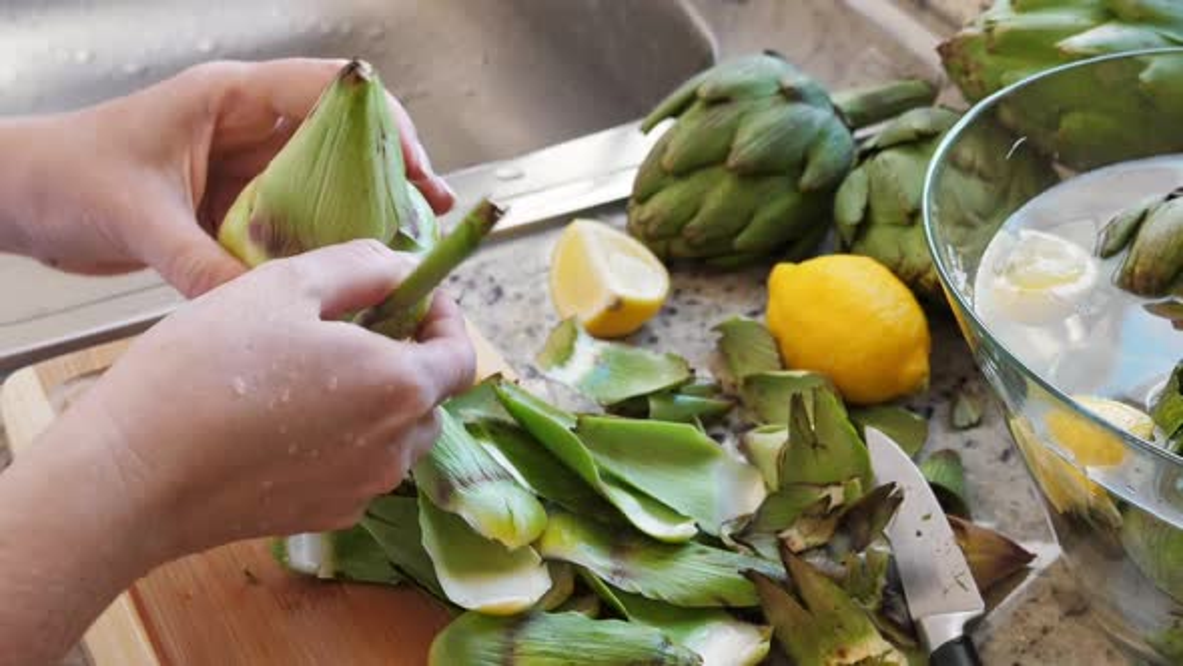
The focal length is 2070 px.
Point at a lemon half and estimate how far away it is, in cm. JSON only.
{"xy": [606, 279], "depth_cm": 99.4}
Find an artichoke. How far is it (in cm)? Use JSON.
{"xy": [752, 159], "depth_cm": 99.9}
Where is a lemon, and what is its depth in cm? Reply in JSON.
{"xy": [851, 325], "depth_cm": 94.3}
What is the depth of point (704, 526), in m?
0.873
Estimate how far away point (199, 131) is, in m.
0.851
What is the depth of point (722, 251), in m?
1.030
